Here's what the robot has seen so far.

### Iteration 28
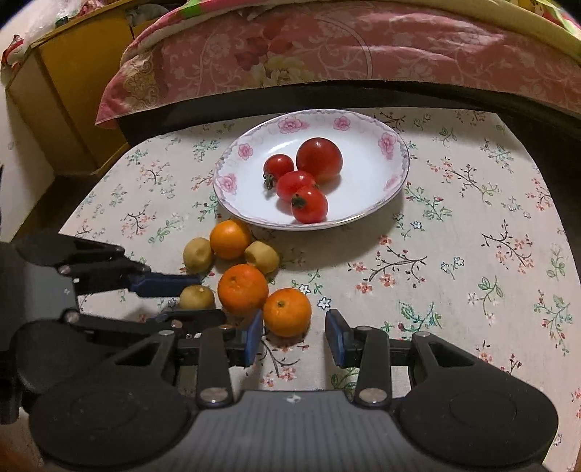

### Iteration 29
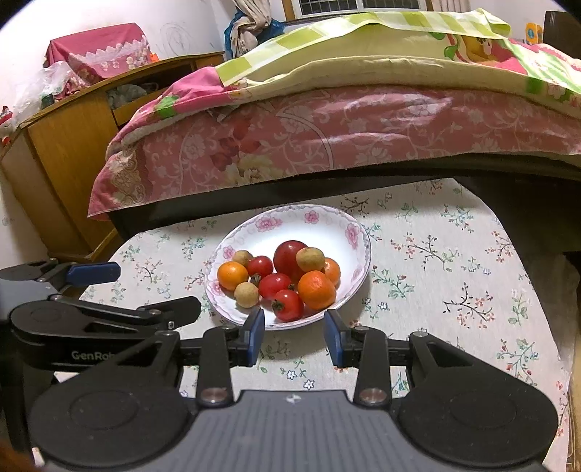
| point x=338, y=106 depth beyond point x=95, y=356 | 21.8 cm |
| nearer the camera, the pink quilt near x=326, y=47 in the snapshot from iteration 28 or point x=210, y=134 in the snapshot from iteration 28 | the pink quilt near x=326, y=47 in the snapshot from iteration 28 |
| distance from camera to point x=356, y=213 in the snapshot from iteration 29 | 36.1 cm |
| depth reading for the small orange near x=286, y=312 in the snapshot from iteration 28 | 16.5 cm |
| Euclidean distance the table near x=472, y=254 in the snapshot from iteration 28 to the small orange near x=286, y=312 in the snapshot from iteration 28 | 15.5 cm |
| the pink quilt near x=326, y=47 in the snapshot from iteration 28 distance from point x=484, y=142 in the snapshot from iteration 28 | 22.3 cm |
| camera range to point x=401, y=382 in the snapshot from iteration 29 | 18.9 cm |
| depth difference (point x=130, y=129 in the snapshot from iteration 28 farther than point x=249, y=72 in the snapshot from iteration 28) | 11.5 cm |
